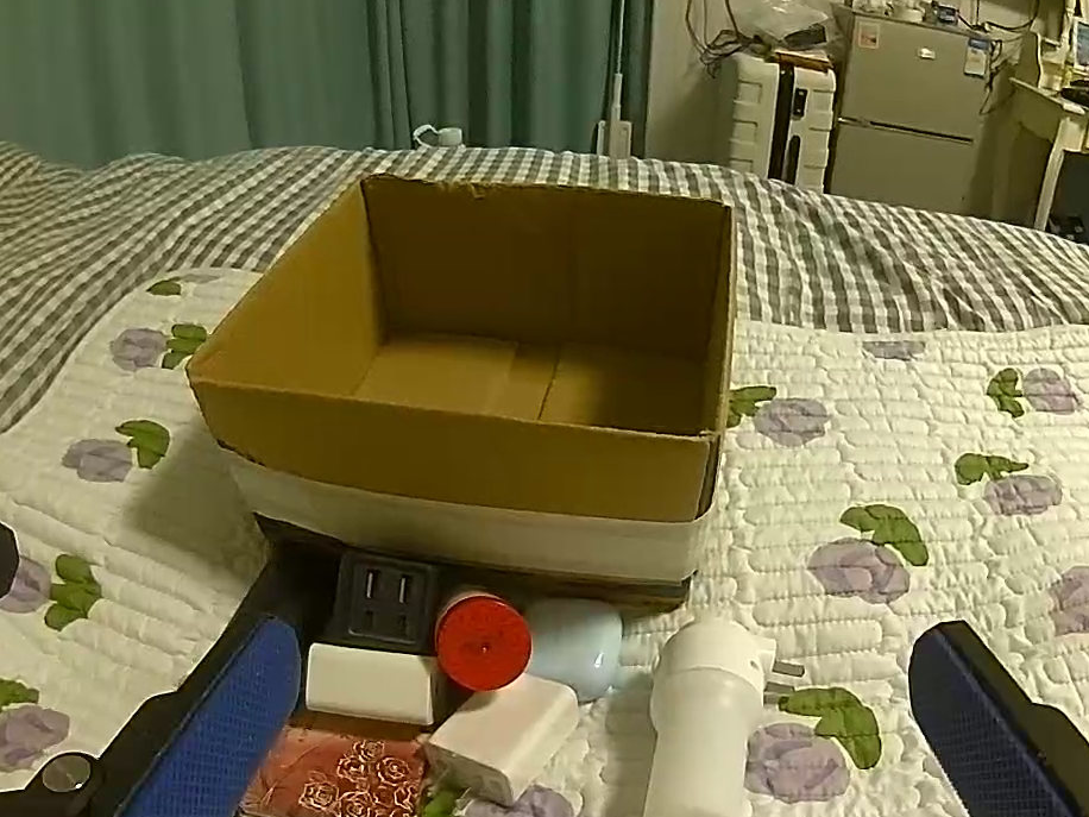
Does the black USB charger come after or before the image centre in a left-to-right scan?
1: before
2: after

1

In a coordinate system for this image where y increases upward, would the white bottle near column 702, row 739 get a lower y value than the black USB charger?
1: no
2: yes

2

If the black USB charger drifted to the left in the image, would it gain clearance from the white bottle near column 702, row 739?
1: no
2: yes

2

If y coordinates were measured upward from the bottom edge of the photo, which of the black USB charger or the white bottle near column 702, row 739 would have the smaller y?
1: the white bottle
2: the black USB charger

1

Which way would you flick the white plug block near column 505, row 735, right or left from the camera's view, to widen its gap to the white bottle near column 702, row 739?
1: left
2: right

1

